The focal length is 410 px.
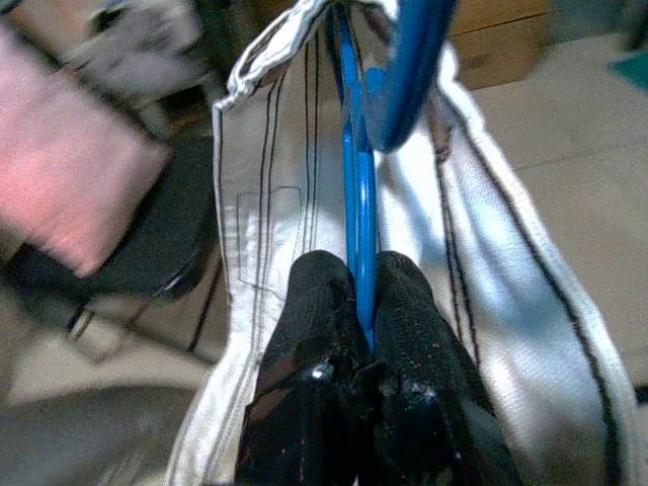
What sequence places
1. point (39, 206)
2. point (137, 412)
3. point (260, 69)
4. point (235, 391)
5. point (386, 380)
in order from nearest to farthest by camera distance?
point (386, 380) → point (260, 69) → point (235, 391) → point (137, 412) → point (39, 206)

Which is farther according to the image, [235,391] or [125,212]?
[125,212]

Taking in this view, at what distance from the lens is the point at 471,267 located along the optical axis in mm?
101

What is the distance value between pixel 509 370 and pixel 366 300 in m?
0.039

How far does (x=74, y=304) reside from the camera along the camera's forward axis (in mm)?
724

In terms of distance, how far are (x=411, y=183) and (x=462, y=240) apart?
0.84 inches

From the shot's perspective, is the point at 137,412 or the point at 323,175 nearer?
the point at 323,175

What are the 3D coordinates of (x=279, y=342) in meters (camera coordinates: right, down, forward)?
(-0.007, 0.017, 0.067)

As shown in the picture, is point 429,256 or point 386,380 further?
point 429,256

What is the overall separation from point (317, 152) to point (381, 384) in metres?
0.094

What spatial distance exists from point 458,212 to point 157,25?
121.2cm

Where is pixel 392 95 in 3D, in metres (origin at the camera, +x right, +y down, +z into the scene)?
(0.011, -0.022, 0.063)

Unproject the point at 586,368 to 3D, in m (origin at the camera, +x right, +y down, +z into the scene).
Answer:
(0.052, 0.025, 0.079)

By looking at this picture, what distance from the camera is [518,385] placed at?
85mm

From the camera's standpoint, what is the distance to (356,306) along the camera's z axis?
0.074 metres

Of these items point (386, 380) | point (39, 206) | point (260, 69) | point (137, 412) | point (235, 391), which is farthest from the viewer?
point (39, 206)

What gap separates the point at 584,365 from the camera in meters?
0.079

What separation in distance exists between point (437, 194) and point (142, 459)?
0.383m

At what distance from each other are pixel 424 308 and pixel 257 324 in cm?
8.9

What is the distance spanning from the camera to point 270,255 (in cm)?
14.7

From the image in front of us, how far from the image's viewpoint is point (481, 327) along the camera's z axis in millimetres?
95

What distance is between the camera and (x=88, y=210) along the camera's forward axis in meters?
0.670

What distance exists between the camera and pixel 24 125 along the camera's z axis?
60.7 cm
